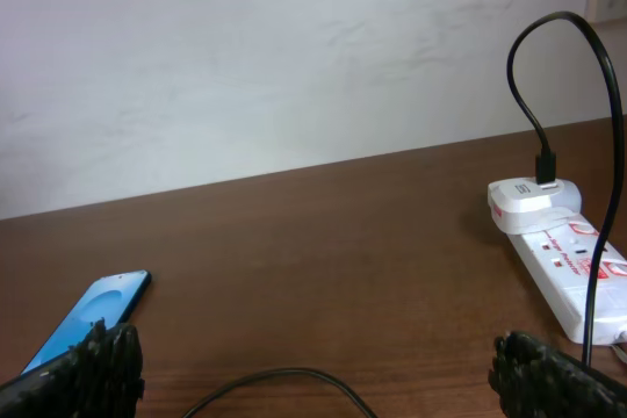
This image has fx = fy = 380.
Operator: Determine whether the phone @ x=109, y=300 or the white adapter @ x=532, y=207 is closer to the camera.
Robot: white adapter
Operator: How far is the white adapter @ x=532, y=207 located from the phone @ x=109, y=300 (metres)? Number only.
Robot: 0.43
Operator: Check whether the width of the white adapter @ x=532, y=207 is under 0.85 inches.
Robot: nope
